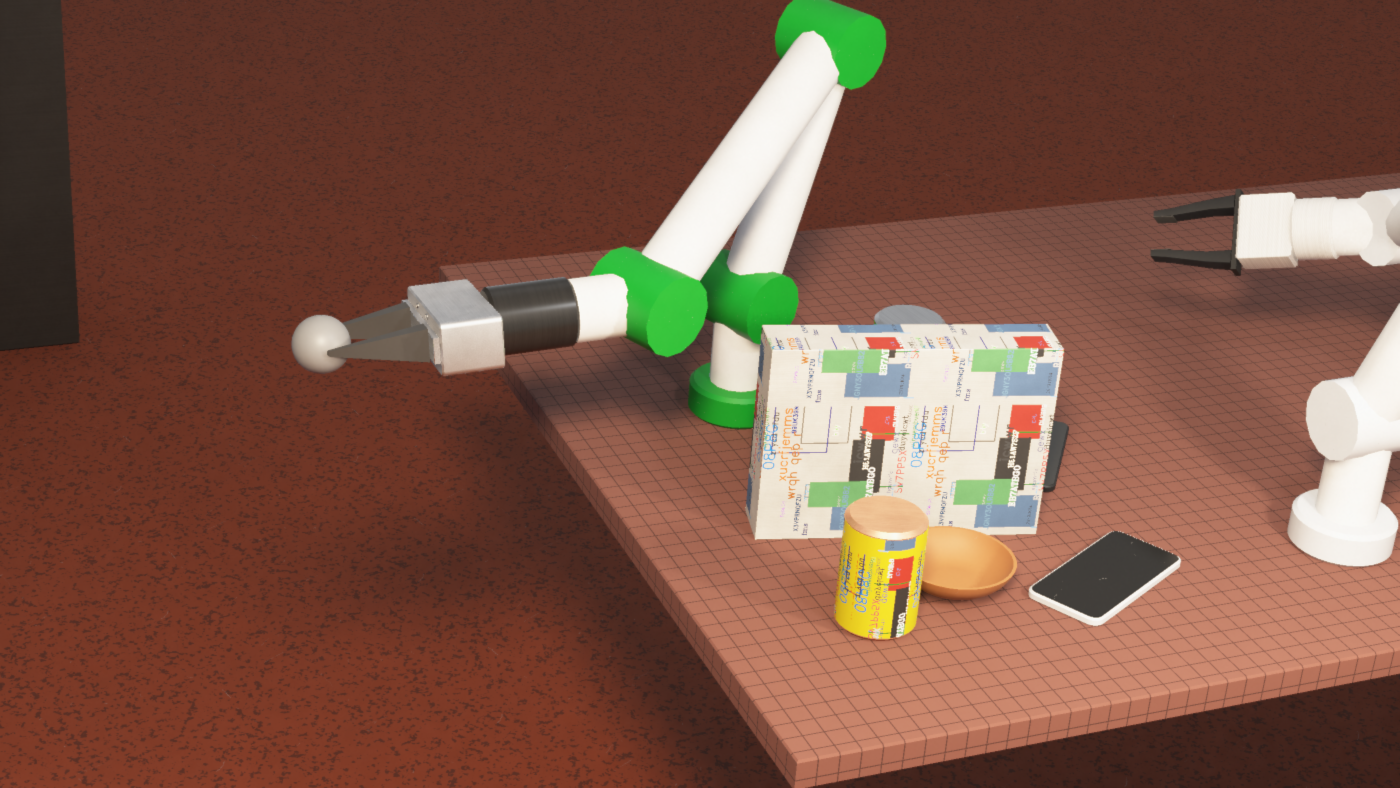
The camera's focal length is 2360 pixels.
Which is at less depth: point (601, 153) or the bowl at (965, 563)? It looks like the bowl at (965, 563) is nearer.
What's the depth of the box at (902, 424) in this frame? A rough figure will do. The box at (902, 424) sits about 2.2 metres away.
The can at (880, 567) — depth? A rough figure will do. 2.0 metres from the camera.
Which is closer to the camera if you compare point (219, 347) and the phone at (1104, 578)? Looks like the phone at (1104, 578).
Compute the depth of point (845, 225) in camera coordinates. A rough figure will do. 4.9 metres.
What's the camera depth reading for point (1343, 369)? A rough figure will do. It's 2.7 metres away.
